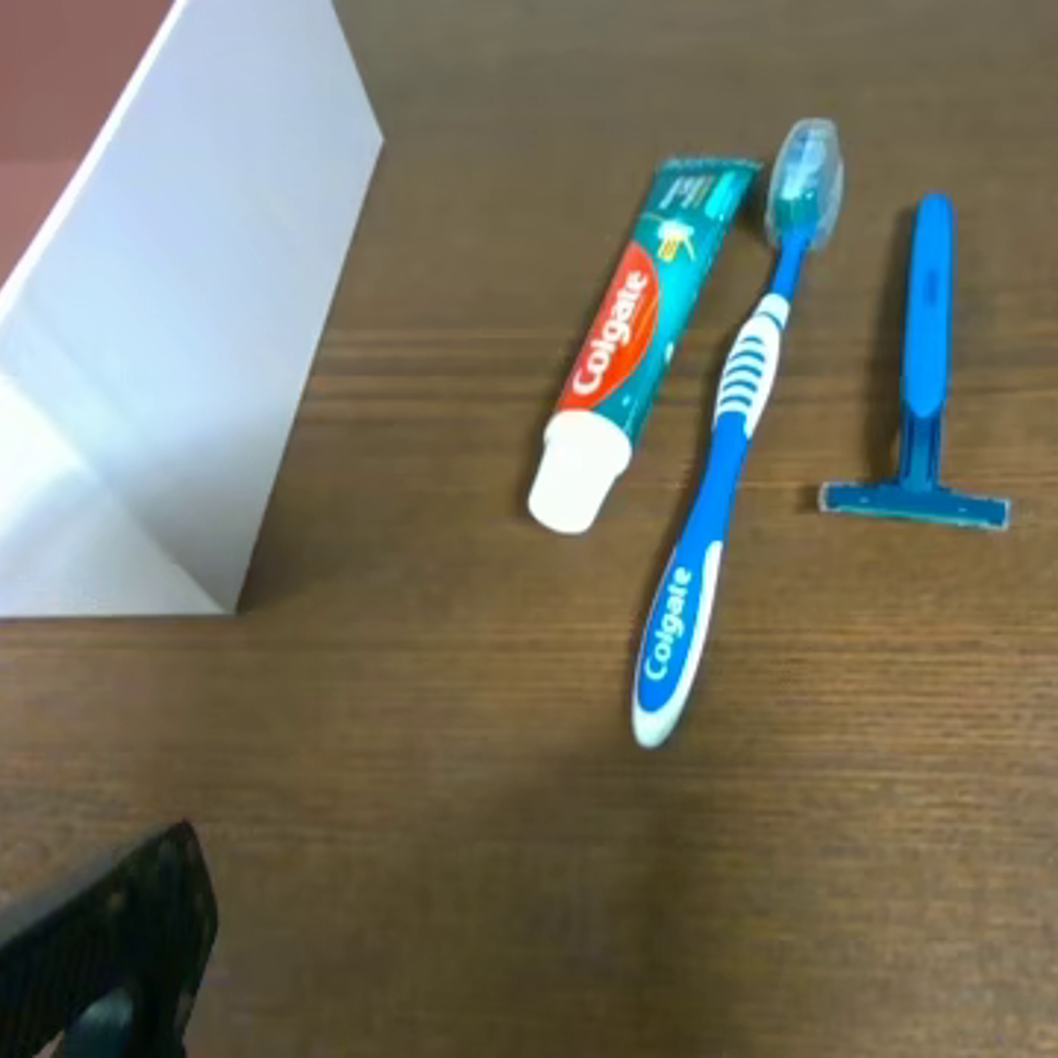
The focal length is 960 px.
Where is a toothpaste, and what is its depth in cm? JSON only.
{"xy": [697, 189], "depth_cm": 28.6}
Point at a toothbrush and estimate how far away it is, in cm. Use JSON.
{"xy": [809, 171], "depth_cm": 27.1}
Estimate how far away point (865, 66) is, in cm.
33.5
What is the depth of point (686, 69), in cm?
34.5
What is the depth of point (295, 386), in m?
0.262
